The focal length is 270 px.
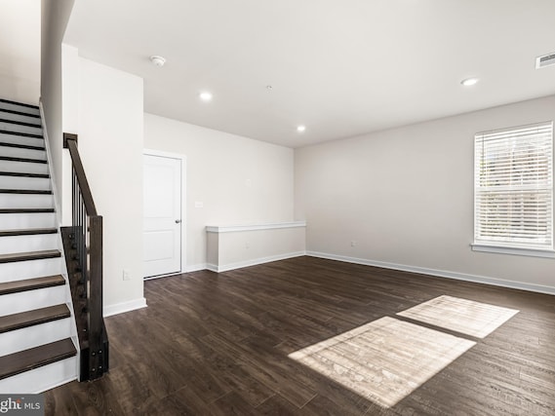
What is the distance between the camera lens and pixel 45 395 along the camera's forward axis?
1760 mm

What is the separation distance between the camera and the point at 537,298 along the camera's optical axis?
3.39 metres

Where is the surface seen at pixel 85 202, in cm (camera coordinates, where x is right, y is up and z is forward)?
(-133, 4, 197)

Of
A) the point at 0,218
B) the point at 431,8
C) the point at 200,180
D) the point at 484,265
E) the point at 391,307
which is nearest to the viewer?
the point at 431,8

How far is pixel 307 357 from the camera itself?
84.8 inches

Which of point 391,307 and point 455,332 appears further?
point 391,307

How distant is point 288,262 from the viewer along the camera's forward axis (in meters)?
5.82

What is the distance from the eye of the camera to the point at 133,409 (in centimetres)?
163

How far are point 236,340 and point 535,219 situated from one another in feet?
14.0

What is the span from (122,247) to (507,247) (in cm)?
512

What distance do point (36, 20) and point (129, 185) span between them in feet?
12.2

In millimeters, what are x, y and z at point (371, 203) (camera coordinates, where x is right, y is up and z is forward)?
(1897, 98, 5455)

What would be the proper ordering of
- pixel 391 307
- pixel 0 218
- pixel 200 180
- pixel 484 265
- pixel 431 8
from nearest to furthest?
1. pixel 431 8
2. pixel 0 218
3. pixel 391 307
4. pixel 484 265
5. pixel 200 180

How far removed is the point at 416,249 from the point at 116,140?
4827mm

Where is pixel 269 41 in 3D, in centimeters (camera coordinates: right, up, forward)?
(-7, 152, 250)

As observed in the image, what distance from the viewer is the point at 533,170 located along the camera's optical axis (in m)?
3.68

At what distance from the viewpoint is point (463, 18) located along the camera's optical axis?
7.01ft

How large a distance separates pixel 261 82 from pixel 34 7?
155 inches

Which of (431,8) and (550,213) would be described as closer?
(431,8)

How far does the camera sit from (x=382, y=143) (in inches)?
207

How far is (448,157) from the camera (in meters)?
4.43

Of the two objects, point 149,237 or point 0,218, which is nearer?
point 0,218

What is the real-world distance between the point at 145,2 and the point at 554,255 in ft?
17.5
